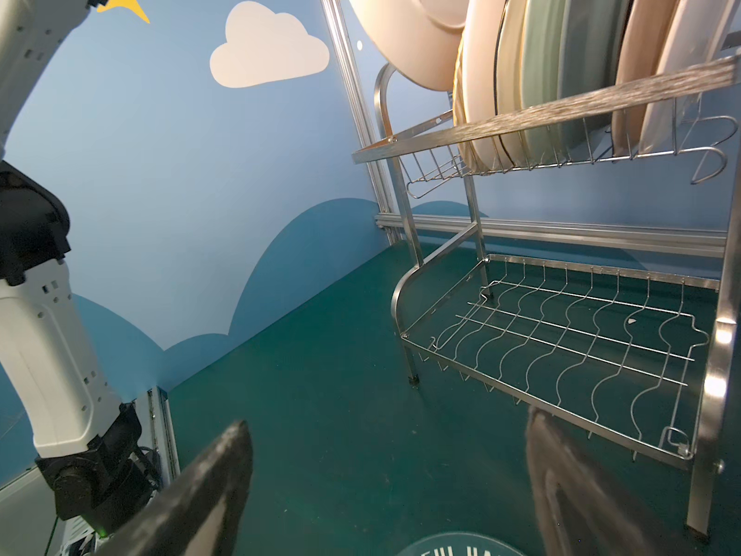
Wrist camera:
In this image, is the plate at [700, 24] less than 0.2 m from the tips of the fingers?
Answer:
no
